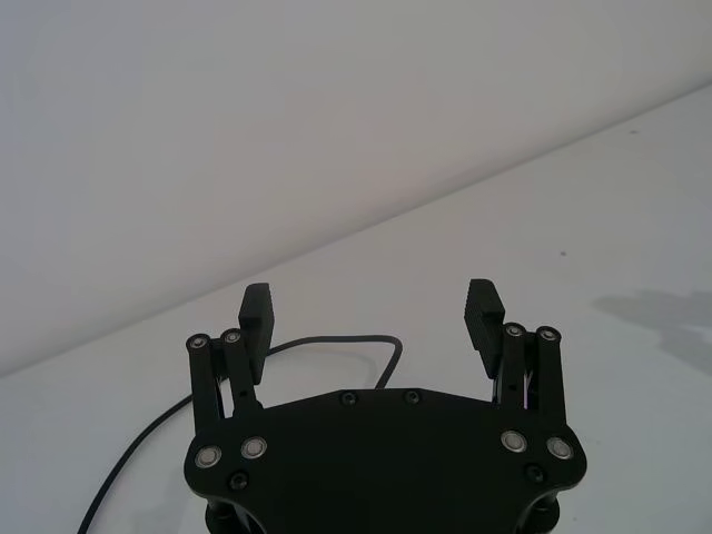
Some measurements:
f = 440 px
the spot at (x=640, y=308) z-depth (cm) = 33.4
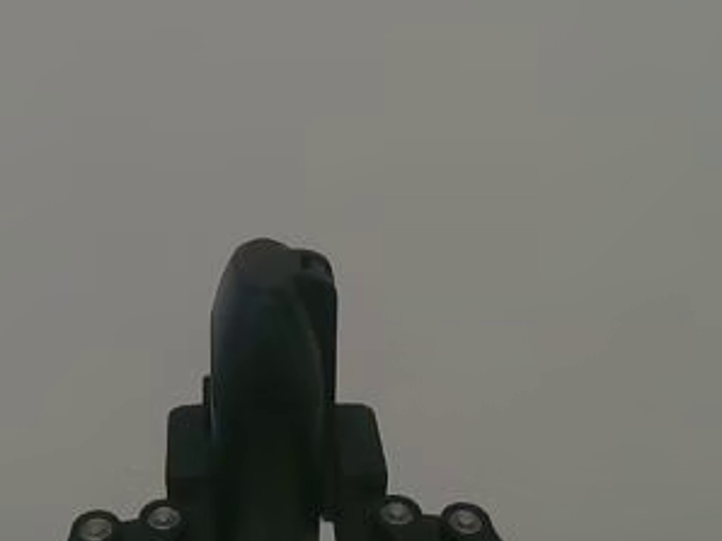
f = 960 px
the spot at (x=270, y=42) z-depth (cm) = 51.2
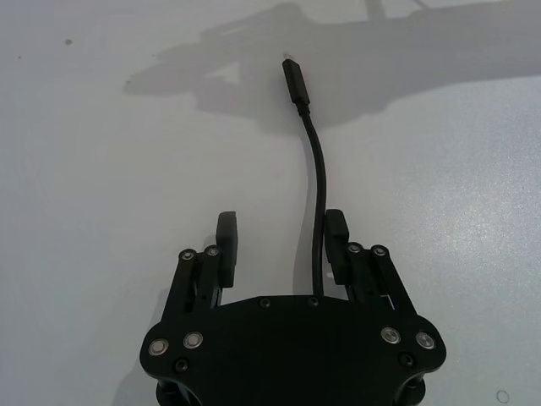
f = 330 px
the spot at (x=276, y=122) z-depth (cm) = 21.3
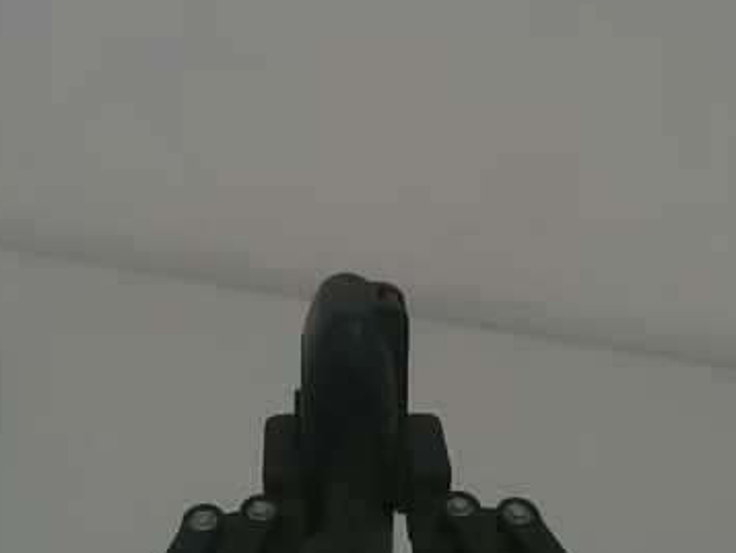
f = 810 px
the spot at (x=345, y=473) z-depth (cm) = 15.4
